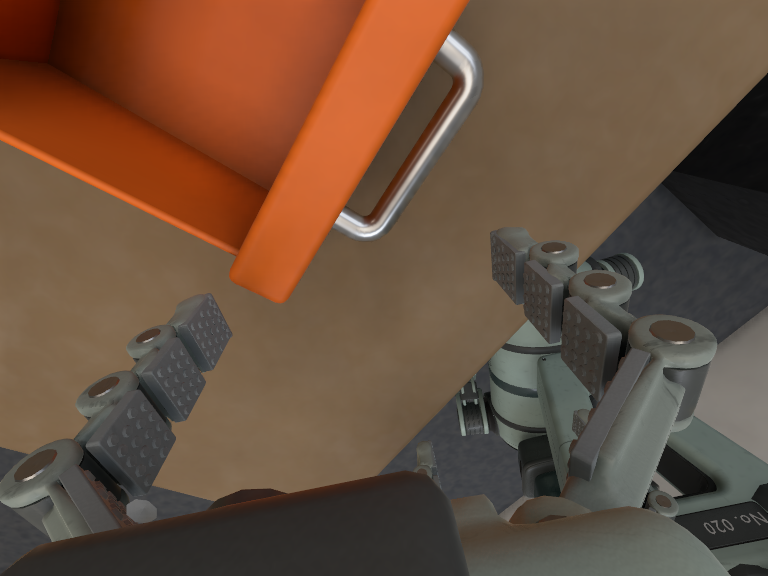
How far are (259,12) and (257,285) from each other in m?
0.16

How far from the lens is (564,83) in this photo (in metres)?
0.25

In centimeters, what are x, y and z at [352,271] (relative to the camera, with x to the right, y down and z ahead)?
(-2.8, -1.4, 30.7)

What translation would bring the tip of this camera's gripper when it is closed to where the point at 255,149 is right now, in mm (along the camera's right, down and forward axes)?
(-75, -92, 88)

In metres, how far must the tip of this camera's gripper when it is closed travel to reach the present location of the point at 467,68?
0.12

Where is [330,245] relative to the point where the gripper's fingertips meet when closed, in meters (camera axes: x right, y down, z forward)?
(-0.033, -0.034, 0.145)

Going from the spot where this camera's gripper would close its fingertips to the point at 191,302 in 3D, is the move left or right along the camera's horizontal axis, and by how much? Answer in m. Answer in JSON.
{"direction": "left", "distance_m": 0.063}

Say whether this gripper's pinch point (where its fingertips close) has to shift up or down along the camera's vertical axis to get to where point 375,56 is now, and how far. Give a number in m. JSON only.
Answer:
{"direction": "up", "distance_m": 0.080}

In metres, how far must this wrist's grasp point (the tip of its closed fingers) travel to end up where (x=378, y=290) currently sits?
0.17

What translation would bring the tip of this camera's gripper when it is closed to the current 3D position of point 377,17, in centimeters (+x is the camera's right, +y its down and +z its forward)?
(1.0, -9.0, -3.1)

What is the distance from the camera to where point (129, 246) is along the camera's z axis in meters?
0.28

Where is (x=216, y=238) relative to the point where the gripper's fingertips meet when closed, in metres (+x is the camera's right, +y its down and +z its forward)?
(-0.065, -0.021, 0.013)

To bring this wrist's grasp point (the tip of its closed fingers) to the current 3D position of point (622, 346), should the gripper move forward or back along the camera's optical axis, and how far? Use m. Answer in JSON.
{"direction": "back", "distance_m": 0.062}

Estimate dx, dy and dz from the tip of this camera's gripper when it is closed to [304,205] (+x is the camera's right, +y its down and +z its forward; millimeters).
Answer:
(-21, -33, -3)

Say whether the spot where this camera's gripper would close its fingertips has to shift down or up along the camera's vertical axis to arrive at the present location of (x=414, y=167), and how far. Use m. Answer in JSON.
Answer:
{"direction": "up", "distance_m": 0.064}

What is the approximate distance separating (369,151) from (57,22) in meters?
0.21

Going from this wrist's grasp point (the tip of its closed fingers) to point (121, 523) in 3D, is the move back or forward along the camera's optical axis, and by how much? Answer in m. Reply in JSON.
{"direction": "back", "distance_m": 0.083}

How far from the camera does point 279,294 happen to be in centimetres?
16.6

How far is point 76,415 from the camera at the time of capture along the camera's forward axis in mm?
360

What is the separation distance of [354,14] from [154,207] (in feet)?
0.53
